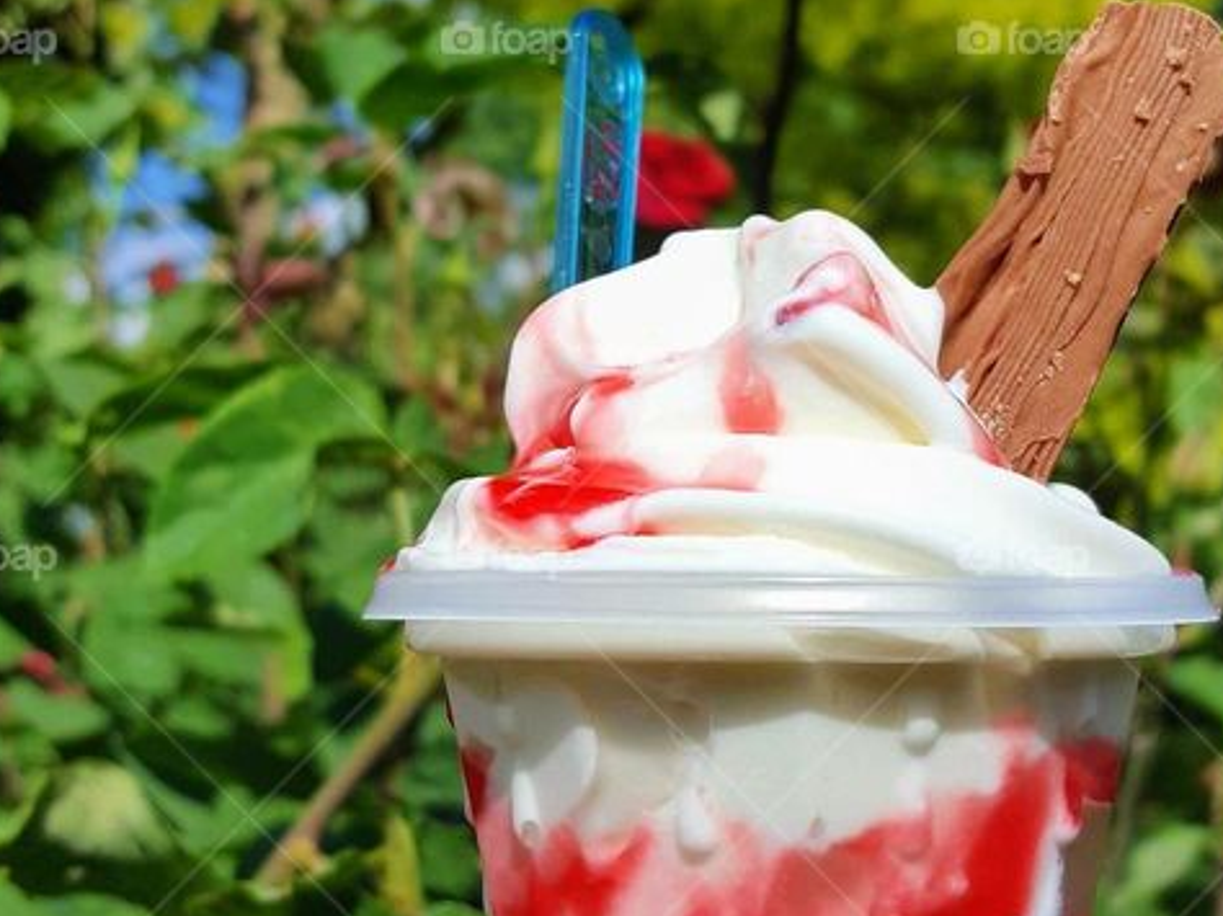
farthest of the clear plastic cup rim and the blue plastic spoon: blue plastic spoon
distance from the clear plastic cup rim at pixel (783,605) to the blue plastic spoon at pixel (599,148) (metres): 0.08
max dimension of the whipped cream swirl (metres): 0.07
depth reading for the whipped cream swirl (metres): 0.28
